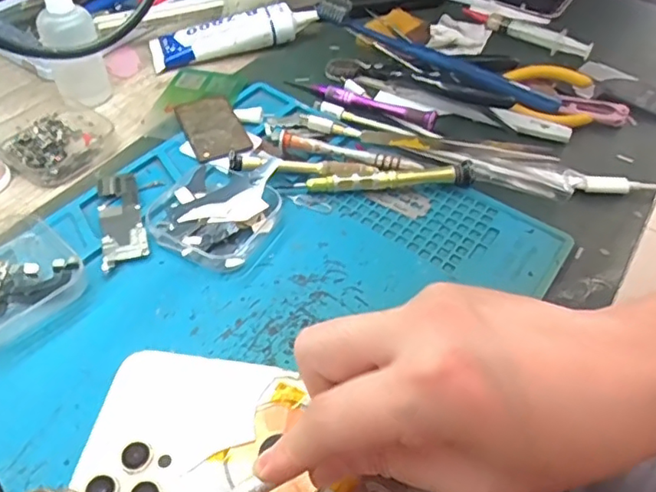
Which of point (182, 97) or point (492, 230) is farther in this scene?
point (182, 97)

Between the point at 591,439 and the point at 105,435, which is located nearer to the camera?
the point at 591,439

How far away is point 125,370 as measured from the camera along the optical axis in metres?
0.260

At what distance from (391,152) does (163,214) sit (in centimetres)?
14.9

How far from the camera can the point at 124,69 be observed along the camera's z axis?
440mm

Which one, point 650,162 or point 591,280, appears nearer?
point 591,280

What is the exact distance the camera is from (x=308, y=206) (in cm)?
34.9

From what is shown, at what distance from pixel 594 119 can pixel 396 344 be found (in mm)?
306

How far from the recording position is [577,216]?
35.8 cm

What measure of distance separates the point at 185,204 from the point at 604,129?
299 mm

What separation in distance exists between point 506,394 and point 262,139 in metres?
0.259

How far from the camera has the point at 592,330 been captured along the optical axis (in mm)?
205

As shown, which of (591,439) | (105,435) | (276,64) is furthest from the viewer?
(276,64)

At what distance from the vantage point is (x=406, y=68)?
1.410 ft

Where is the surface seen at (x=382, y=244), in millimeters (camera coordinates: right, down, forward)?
(32, -1, 333)

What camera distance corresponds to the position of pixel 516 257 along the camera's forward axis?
0.332m

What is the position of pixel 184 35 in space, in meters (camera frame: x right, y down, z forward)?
(-0.112, -0.164, 0.447)

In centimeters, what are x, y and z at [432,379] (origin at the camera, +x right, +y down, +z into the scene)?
(3.2, 4.1, 17.5)

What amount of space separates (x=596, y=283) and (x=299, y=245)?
0.551 ft

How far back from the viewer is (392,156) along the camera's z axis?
36.8 centimetres

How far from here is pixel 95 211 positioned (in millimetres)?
331

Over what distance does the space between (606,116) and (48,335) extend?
39.0 cm

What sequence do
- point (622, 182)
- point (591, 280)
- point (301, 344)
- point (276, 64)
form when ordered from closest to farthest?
point (301, 344) → point (591, 280) → point (622, 182) → point (276, 64)
